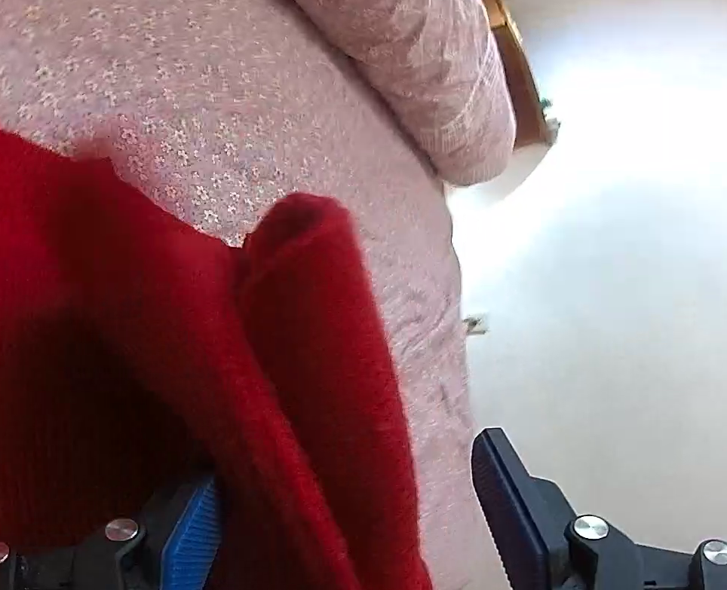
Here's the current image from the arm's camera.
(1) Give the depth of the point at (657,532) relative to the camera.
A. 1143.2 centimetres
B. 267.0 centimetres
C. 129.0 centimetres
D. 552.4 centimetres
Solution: C
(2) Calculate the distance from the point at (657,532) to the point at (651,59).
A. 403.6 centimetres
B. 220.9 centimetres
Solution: B
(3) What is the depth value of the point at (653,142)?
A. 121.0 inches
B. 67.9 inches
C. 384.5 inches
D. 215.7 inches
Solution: B
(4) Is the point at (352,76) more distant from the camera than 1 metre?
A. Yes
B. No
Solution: B
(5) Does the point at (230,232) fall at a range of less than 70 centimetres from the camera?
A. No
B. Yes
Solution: B
